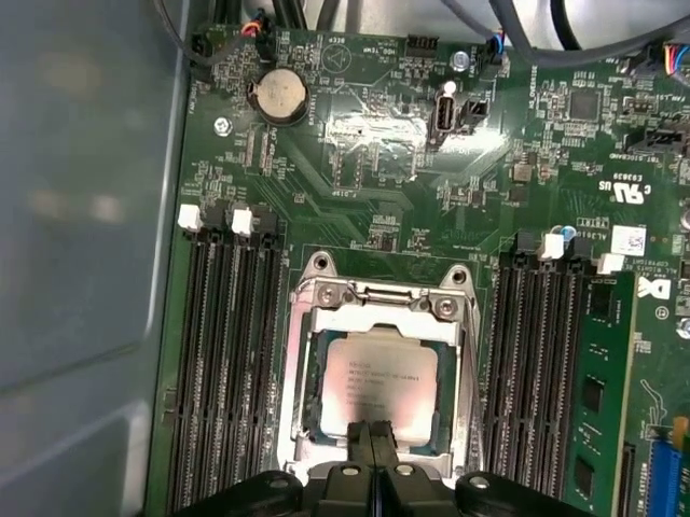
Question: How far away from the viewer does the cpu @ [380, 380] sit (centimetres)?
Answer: 16.5

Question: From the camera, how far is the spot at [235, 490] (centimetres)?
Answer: 9.7

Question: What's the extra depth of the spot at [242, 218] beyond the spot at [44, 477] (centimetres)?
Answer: 3.7

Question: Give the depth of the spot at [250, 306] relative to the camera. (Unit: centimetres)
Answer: 17.3

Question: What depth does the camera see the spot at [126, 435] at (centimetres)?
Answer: 16.6

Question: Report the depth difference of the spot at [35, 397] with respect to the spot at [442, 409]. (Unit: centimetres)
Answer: -5.7

